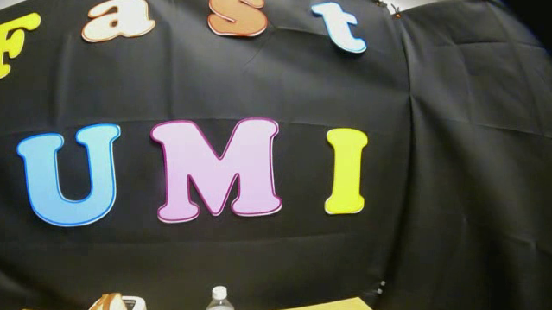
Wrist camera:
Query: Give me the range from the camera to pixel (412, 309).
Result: 83.3 cm
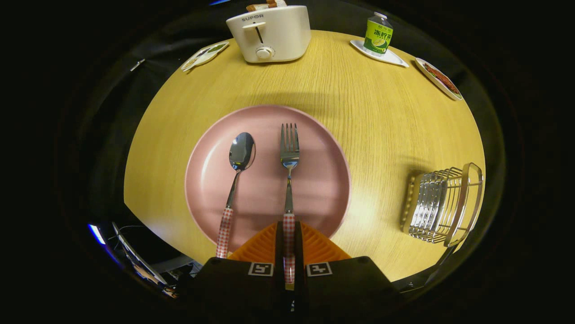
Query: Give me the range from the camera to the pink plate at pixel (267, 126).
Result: 18.2 cm
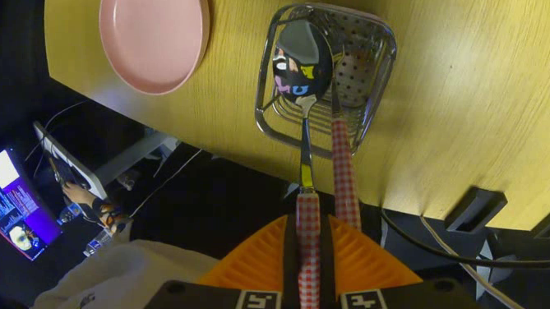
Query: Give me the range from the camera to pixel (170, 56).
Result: 29.6 cm
